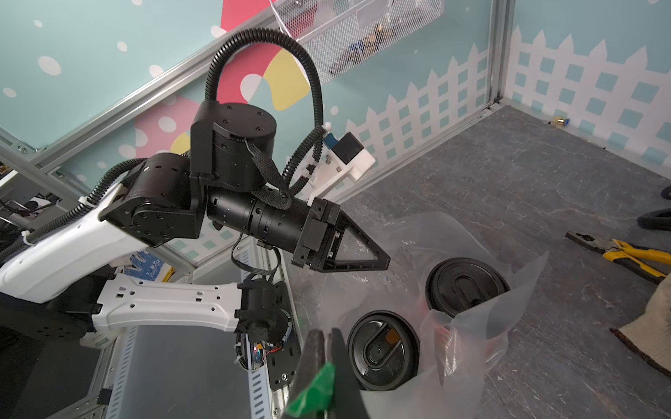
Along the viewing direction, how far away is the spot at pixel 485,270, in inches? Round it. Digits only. 12
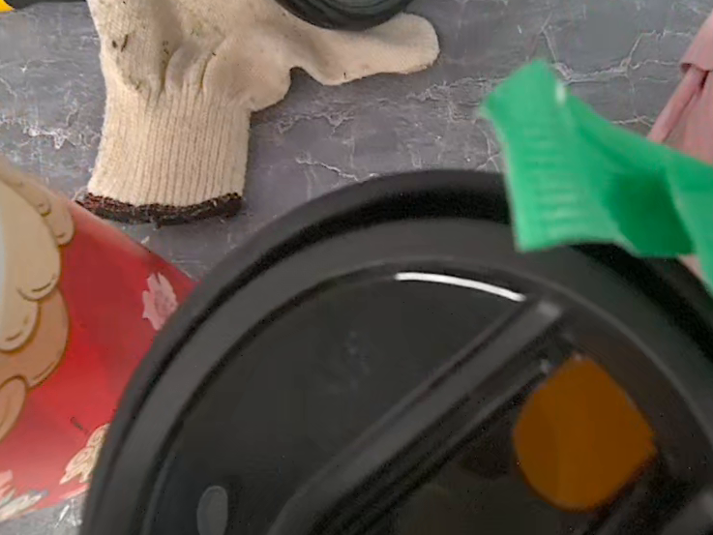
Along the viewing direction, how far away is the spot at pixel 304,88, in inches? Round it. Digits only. 12
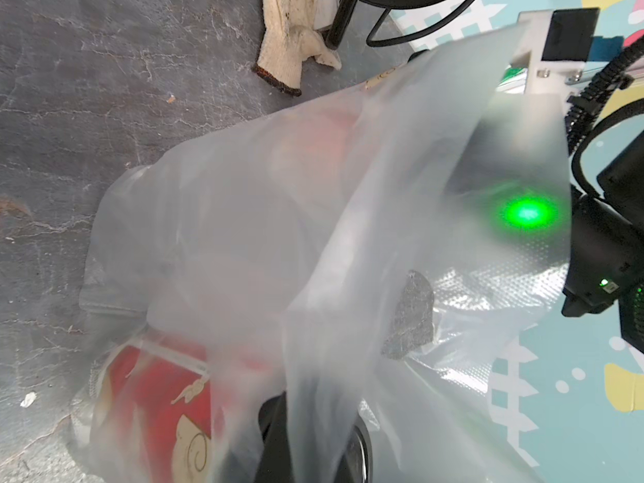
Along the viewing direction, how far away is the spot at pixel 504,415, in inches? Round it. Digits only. 30
